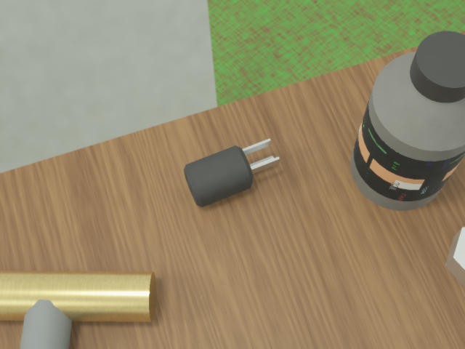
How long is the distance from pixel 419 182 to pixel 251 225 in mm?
98

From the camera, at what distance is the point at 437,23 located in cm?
142.0

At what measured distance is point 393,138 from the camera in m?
0.316

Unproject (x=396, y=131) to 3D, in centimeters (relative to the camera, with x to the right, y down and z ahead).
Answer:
(7.8, -2.1, 31.3)

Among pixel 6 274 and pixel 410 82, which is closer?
pixel 410 82

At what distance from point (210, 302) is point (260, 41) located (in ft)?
3.646

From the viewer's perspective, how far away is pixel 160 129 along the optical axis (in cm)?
40.9

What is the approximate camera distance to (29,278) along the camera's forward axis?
1.138 ft

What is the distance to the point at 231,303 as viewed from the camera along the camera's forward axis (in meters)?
0.364

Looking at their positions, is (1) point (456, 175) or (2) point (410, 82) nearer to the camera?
(2) point (410, 82)

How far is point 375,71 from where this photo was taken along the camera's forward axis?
0.423 meters

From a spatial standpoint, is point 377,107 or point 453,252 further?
point 453,252

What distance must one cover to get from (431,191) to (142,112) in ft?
1.851

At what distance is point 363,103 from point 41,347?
0.238 meters

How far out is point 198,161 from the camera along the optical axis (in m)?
0.371

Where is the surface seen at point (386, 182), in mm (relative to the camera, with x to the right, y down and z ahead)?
(84, 5, 356)

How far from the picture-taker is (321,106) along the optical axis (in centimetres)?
41.3
